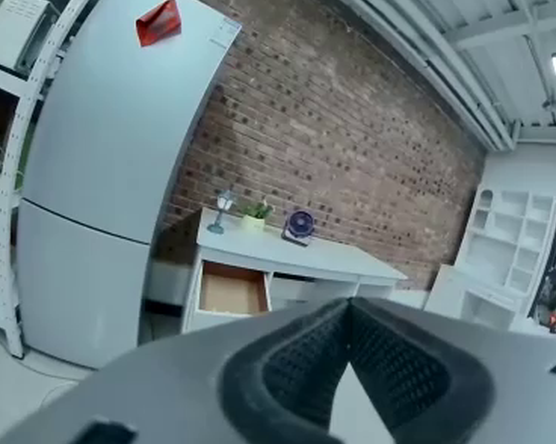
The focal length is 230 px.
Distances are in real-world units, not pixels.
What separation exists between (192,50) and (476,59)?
254.3cm

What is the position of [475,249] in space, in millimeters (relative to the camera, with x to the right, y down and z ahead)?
(2495, 455, 2267)

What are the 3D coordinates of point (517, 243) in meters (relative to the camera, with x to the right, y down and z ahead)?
(2.616, 0.357, 1.686)

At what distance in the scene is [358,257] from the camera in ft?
4.967

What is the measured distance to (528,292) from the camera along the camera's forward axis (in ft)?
4.972

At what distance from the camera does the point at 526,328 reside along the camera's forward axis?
1.601 meters

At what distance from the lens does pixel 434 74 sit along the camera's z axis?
58.72 inches

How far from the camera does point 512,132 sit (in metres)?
1.838

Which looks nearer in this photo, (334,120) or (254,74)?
(254,74)

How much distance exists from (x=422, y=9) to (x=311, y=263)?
226.0cm

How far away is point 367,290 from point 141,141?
135.1 centimetres

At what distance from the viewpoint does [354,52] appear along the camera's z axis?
1.395 meters

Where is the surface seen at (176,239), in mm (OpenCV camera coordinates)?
(-620, 111, 1423)

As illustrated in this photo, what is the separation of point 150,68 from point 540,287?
3.939 meters

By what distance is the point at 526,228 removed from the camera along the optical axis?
1637 mm

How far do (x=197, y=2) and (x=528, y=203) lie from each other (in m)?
3.310

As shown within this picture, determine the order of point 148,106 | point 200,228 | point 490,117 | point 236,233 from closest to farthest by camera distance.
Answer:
point 148,106 → point 200,228 → point 236,233 → point 490,117

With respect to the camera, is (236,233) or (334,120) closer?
(236,233)

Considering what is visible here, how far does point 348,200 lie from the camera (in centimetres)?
172.3

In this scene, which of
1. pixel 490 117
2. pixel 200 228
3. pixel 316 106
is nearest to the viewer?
pixel 200 228

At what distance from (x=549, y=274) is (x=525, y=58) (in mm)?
2606

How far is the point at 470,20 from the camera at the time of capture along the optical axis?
3.322 feet
